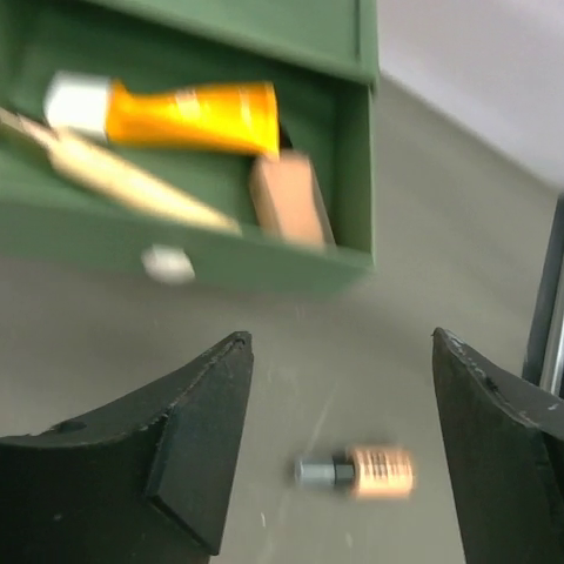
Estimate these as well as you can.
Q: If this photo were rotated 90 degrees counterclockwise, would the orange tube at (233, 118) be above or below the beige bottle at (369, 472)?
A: below
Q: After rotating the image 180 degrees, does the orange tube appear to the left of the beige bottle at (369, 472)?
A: no
